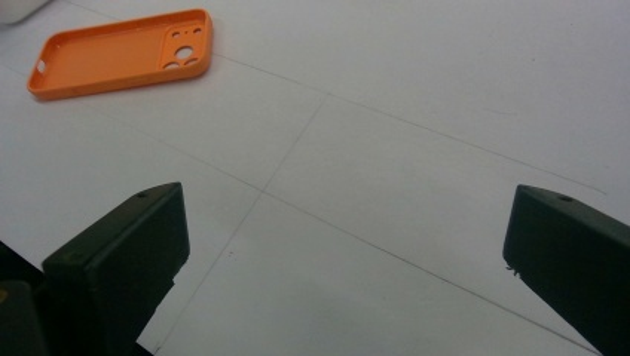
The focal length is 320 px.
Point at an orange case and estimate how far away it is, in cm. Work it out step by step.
Position in the image: (152, 49)
Edges: (33, 70), (211, 40)
Apparent size = √((211 − 33)² + (70 − 40)²) = 181 px
True size ≈ 15.6 cm
Distance from the camera = focal length × true size / apparent size = 320 × 15.6 / 181 = 27.6 cm
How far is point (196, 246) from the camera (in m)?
0.199
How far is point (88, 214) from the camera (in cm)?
21.5
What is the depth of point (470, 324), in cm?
16.7
